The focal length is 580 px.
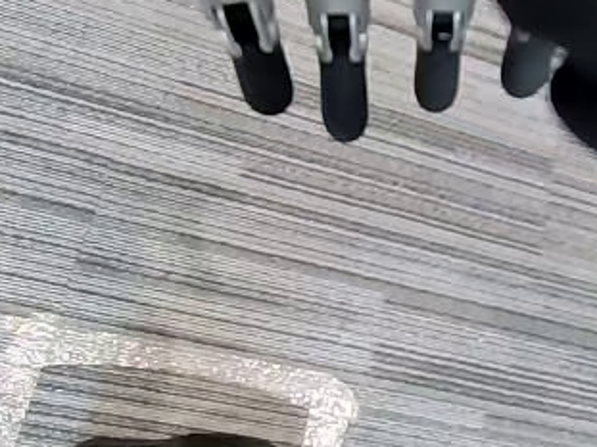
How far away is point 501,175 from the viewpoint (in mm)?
638

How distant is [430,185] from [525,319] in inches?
7.21

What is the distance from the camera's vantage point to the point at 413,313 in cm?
60.1

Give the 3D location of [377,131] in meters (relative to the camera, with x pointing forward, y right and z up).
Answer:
(0.635, 0.088, 0.103)

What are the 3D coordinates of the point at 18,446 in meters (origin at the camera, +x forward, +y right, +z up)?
(0.565, -0.241, -0.196)

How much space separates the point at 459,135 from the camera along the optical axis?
0.643m

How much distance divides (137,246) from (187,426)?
0.584ft

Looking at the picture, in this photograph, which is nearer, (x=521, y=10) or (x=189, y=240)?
(x=521, y=10)

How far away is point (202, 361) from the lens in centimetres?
58.2

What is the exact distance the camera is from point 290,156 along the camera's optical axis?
62.2 cm

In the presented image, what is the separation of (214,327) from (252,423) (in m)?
0.100

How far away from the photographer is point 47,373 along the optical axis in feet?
1.890

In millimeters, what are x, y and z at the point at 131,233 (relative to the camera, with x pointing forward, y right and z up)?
(597, -156, -9)

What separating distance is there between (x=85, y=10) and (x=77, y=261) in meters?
0.254

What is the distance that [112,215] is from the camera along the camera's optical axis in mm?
599

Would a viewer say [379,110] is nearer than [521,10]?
No

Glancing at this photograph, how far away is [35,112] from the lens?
2.006 feet

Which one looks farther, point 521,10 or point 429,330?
point 429,330

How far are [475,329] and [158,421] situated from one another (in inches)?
12.84

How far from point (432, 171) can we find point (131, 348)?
0.354m

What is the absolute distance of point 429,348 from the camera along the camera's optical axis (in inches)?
23.42
